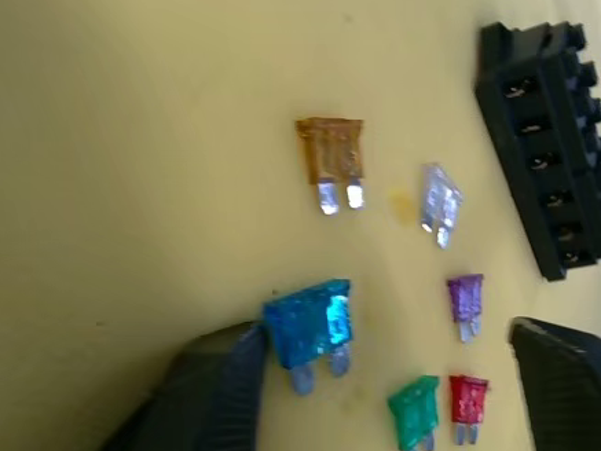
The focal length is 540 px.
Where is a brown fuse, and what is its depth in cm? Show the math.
Pixel: (332, 151)
Opposite edges: (329, 117), (331, 213)
Span in the image = √((331 − 329)² + (213 − 117)²) = 96 px
Actual span ≈ 1.9 cm
Distance = focal length × actual span ÷ span in the image = 540 × 1.9 ÷ 96 = 10.7 cm
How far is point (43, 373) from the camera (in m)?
0.066
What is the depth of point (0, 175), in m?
0.062
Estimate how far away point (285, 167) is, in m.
0.101
